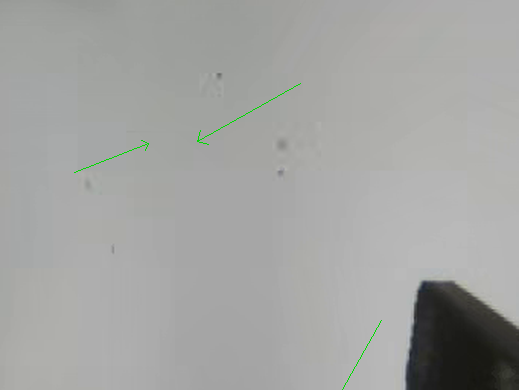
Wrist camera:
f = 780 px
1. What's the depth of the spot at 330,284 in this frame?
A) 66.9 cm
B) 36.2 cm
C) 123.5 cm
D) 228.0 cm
B)
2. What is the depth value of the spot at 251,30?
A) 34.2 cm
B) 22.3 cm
A)
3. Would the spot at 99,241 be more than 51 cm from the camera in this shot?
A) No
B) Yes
A)
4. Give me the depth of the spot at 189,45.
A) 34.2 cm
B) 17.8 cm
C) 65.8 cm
A)
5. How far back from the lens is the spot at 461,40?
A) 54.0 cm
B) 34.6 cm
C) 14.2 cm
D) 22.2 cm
B)
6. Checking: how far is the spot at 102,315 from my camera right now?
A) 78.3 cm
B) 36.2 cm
B)
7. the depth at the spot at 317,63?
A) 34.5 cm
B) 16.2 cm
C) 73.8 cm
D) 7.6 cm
A)
